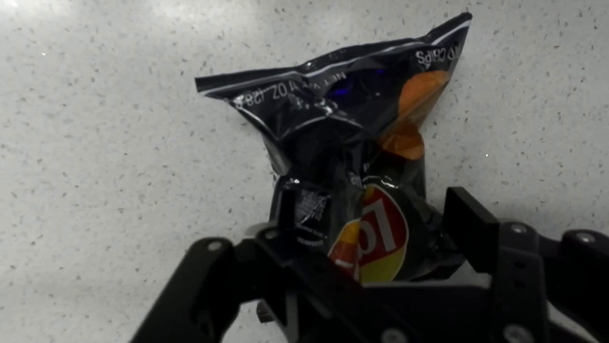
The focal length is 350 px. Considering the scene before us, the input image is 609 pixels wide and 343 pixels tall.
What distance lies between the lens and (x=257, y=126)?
0.475ft

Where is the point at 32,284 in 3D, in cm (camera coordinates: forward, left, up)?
(21.4, 16.9, -7.2)

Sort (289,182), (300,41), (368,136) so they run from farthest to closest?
(300,41) → (289,182) → (368,136)

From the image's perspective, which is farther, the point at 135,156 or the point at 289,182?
the point at 135,156

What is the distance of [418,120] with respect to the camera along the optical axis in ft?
0.586

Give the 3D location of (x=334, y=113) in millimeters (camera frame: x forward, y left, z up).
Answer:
(140, -11, 22)

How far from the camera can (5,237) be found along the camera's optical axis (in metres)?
0.209

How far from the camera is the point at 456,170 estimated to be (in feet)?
0.693

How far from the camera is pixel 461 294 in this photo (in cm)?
8.8

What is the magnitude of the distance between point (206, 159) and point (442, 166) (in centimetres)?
14.2

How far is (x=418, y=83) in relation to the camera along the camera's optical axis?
14.6cm

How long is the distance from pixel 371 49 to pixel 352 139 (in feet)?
0.144

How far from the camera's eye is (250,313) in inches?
8.76

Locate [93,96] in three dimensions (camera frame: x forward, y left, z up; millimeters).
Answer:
(199, 123, 41)

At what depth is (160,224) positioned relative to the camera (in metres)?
0.211

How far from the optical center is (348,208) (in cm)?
15.3

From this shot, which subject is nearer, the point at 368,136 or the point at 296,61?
the point at 368,136

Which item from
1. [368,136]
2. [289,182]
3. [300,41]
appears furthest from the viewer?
[300,41]

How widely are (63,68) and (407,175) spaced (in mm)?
200

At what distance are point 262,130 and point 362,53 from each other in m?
0.055

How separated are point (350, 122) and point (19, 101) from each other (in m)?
0.192

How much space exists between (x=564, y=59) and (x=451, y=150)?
0.083 m
